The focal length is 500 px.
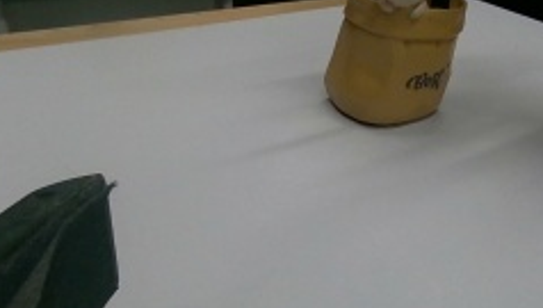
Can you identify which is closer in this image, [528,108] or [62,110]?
[62,110]

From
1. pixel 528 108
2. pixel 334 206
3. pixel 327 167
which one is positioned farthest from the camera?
pixel 528 108

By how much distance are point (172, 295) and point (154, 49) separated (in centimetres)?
26.7

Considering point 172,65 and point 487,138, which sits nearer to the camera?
point 487,138

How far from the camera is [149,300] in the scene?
0.191m

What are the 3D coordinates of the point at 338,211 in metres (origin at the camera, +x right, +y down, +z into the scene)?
(0.034, 0.029, 0.246)

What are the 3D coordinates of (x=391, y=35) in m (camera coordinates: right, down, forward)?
(0.071, -0.070, 0.291)

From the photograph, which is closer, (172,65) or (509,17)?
(172,65)

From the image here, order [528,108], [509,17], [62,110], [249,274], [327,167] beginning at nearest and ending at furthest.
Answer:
[249,274]
[327,167]
[62,110]
[528,108]
[509,17]

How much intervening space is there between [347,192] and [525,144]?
144 millimetres

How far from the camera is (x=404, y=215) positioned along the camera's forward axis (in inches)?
9.66

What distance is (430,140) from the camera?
0.313m

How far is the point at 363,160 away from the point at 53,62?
0.240 meters

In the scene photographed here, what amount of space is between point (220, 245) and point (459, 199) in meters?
0.131

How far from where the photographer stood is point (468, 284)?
207mm

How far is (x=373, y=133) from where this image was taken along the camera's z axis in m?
0.316

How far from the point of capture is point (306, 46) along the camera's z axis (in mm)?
447

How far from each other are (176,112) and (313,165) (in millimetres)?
100

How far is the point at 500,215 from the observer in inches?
9.85

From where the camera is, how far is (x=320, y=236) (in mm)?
228

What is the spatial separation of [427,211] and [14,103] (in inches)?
10.06

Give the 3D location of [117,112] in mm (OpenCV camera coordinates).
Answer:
(-95, -25, 317)

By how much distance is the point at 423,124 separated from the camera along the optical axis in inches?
13.11
